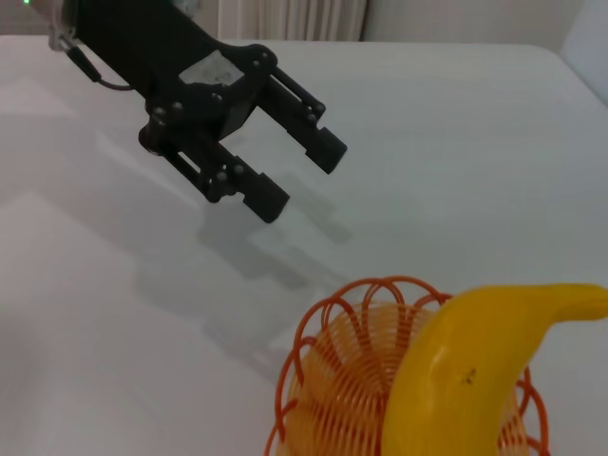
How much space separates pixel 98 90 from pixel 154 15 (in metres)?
0.210

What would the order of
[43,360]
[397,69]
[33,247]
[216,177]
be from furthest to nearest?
[397,69] > [33,247] > [43,360] > [216,177]

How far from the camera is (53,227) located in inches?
14.44

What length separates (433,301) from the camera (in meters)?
0.324

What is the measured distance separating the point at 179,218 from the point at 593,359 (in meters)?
0.272

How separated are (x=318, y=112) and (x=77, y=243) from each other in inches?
6.83

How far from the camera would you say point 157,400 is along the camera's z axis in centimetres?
29.3

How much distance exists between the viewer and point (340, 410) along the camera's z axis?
287 millimetres

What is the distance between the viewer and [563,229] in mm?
424

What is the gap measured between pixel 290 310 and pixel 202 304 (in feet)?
0.169

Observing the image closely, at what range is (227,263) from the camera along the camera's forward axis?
1.190 ft

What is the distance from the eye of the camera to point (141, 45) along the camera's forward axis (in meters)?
0.282

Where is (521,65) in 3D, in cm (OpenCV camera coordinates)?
(21.8, -16.9, 59.9)

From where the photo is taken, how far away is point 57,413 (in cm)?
28.2

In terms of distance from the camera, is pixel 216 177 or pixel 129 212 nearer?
pixel 216 177

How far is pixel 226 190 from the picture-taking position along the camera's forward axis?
267 millimetres

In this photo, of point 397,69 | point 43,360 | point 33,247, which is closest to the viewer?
point 43,360

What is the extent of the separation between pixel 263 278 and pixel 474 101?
29.7cm

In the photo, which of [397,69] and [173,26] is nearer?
[173,26]

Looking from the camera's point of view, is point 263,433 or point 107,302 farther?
point 107,302

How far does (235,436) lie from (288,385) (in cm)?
3.7

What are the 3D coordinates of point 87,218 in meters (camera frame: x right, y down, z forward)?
(-0.144, -0.007, 0.376)

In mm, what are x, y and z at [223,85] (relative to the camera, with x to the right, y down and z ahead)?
(-42, -70, 281)
